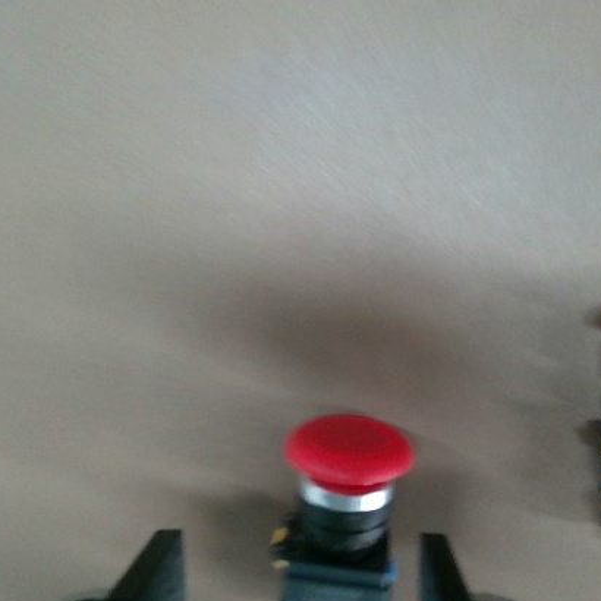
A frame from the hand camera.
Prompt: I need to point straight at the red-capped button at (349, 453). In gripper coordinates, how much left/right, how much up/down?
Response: 13 millimetres to the right, then 29 millimetres up

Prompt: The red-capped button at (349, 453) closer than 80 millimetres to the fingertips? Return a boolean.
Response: True

